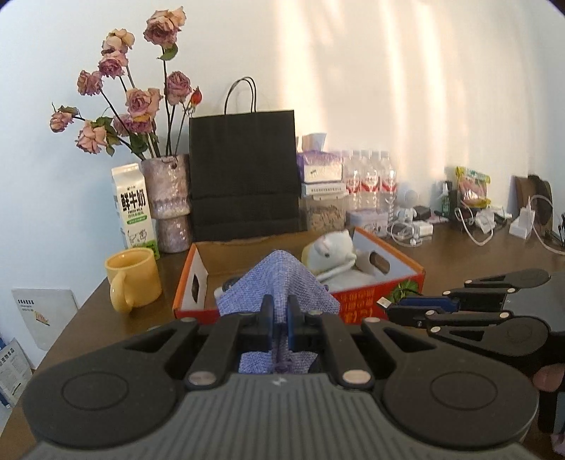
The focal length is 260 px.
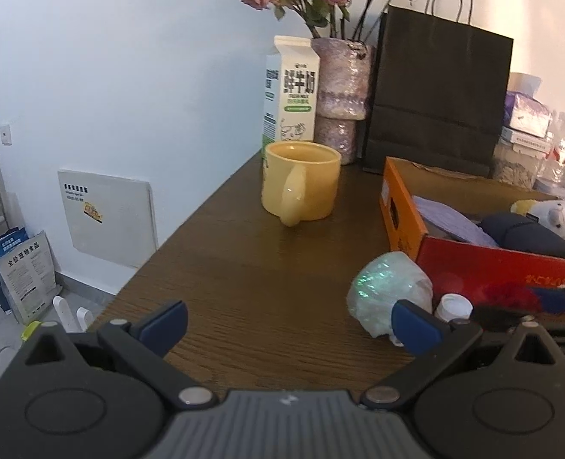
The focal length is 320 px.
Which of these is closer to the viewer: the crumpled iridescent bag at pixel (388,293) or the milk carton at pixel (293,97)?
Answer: Of the crumpled iridescent bag at pixel (388,293) and the milk carton at pixel (293,97), nearest the camera position is the crumpled iridescent bag.
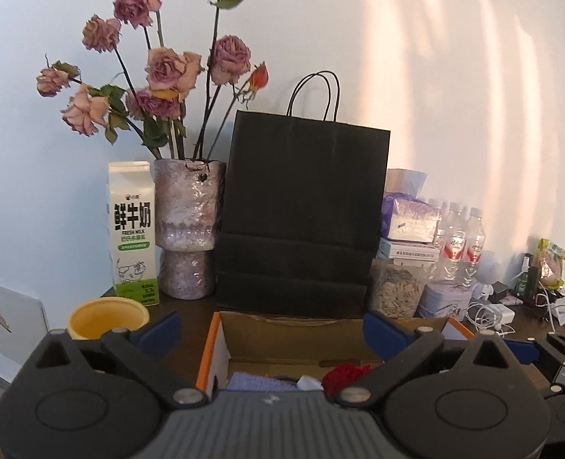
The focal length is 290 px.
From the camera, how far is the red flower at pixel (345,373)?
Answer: In camera coordinates, the red flower at pixel (345,373) has a depth of 23.4 centimeters.
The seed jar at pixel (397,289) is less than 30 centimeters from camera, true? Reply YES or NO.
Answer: NO.
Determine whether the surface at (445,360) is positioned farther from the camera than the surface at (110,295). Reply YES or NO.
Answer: NO.
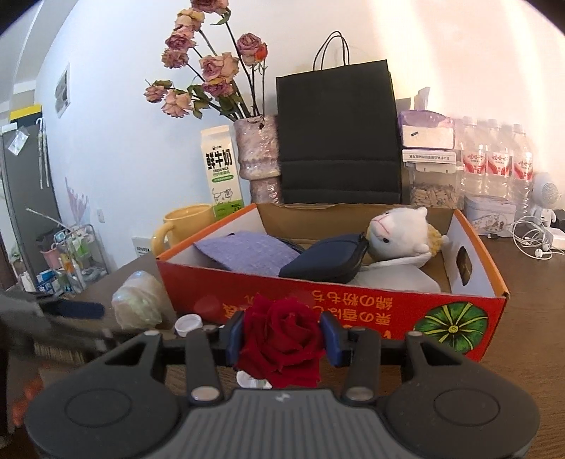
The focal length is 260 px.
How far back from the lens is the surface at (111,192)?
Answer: The z-distance from the camera to the surface at (111,192) is 118.5 centimeters.
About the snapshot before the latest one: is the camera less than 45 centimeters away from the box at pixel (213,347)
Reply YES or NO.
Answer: YES.
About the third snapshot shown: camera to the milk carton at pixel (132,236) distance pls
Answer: The milk carton at pixel (132,236) has a depth from the camera of 39.4 centimeters.
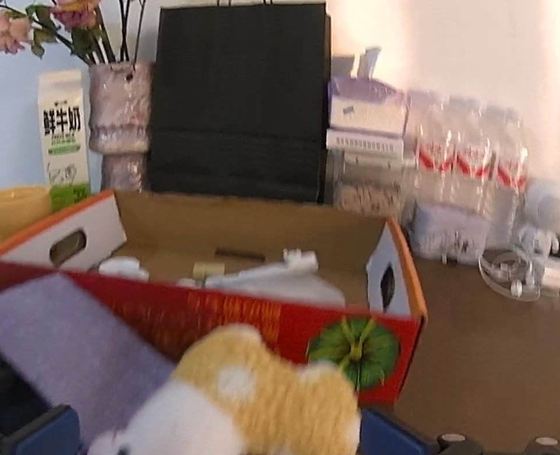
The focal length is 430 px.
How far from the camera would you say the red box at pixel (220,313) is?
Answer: From the viewpoint of this photo, the red box at pixel (220,313) is 26.6 centimeters away.
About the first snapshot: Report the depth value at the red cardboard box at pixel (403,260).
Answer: The depth of the red cardboard box at pixel (403,260) is 37.7 centimeters.
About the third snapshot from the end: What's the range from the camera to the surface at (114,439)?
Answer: The distance from the camera to the surface at (114,439) is 3.7 centimeters.
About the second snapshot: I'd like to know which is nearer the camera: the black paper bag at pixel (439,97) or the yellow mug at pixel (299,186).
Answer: Weighing the black paper bag at pixel (439,97) against the yellow mug at pixel (299,186) for camera distance, the nearer is the yellow mug.
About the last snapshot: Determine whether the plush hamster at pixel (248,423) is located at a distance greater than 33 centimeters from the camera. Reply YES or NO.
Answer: NO.
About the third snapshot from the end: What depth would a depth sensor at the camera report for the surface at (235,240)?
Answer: In camera coordinates, the surface at (235,240) has a depth of 46.1 centimeters.
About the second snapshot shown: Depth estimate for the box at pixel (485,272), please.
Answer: From where the picture was taken, the box at pixel (485,272) is about 23.8 centimeters away.
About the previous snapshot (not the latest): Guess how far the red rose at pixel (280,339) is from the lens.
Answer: The red rose at pixel (280,339) is at a depth of 10.9 centimeters.
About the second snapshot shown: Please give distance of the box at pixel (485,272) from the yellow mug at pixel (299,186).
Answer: The vector from the box at pixel (485,272) to the yellow mug at pixel (299,186) has a length of 20.5 centimeters.
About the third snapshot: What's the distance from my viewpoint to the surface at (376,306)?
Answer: The distance from the camera to the surface at (376,306) is 49.3 centimeters.
